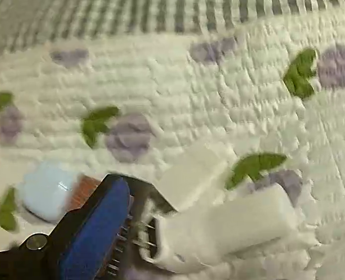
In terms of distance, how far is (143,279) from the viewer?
0.713 feet

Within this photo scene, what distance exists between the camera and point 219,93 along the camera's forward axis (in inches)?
10.03

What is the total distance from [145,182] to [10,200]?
147 millimetres

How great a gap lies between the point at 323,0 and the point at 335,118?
157 millimetres

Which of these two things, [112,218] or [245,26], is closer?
[112,218]

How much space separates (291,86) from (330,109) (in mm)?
40

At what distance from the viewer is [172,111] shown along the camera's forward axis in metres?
0.265

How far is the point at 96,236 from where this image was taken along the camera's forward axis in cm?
9.3

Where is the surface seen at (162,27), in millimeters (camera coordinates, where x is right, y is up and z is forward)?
(-12, 106, 281)

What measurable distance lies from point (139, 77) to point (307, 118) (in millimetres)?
148

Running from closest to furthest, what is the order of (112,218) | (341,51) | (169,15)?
(112,218), (341,51), (169,15)

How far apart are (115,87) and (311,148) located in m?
0.174

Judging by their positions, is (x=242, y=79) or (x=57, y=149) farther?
(x=57, y=149)

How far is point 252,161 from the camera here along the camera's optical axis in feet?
0.757

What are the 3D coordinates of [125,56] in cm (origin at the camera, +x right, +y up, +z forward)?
(-4.4, 7.4, 27.2)

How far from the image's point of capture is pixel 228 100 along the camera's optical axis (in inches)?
9.88

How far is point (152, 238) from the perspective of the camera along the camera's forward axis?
0.197 m

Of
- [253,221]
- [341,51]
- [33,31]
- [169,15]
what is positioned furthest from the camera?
[33,31]

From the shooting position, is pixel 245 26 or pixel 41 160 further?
pixel 41 160

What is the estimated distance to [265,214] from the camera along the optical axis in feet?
0.560

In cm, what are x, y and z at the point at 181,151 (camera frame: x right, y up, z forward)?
(0.7, -1.0, 26.4)

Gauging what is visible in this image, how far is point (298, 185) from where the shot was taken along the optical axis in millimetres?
191

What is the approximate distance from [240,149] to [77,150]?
0.152 meters
